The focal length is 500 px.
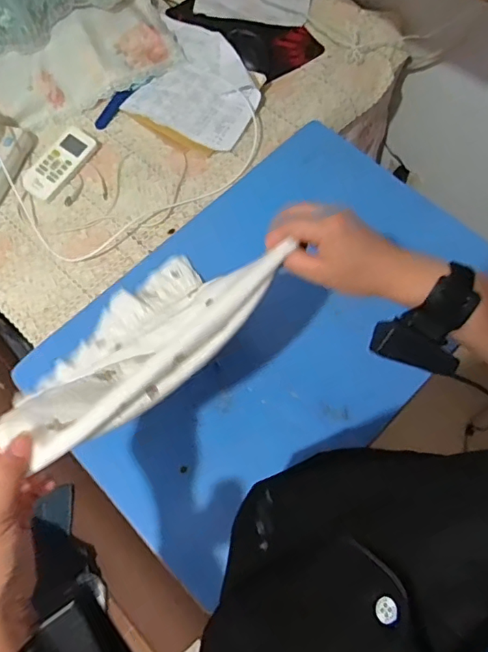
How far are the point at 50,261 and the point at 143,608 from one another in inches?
24.48

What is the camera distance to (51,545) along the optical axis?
84.2 centimetres

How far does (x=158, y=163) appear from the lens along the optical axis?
2.667ft

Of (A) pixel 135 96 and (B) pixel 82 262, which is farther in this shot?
(A) pixel 135 96

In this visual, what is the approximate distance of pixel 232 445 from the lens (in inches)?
25.08

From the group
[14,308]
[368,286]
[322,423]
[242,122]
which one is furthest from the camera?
[242,122]

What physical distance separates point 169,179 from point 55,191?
0.178 m

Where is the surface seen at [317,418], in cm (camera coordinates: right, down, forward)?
(9.3, 11.7, 63.7)

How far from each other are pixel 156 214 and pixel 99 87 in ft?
0.886

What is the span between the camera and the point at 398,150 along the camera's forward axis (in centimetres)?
115.9

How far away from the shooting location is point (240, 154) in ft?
2.669

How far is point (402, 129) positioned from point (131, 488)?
0.943 m

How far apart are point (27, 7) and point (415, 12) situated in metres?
0.647

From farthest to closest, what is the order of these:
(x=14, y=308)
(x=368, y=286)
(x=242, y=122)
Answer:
(x=242, y=122), (x=14, y=308), (x=368, y=286)

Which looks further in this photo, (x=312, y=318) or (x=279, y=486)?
(x=312, y=318)

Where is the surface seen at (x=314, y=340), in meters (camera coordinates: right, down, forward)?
(0.092, 0.019, 0.656)

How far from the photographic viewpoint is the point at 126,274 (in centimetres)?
73.2

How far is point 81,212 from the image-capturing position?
0.786m

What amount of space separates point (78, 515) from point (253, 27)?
96.4 cm

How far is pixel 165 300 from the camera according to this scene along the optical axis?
0.680 m

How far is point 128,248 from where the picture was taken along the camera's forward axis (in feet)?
2.505

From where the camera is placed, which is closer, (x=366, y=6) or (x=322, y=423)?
(x=322, y=423)

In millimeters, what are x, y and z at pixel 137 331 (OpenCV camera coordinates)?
(-135, 7, 635)
